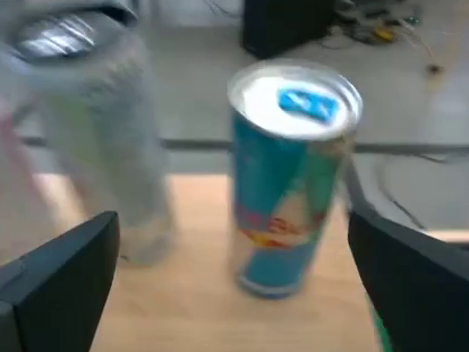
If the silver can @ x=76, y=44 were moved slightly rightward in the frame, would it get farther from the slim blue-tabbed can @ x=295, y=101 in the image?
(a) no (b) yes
a
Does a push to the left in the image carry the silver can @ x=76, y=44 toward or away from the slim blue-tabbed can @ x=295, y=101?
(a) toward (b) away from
b
